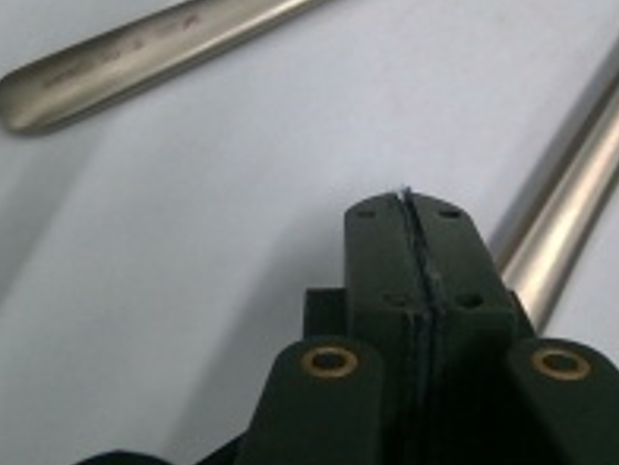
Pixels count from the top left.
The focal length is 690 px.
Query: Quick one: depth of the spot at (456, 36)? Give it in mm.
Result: 129 mm.
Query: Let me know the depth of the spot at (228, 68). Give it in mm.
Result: 125 mm.
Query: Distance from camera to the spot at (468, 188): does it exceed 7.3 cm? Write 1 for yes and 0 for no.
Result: 1
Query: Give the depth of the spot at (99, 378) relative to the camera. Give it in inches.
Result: 4.2 in.
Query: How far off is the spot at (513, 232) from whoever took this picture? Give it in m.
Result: 0.117 m.
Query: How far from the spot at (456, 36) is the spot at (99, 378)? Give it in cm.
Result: 8.8 cm.
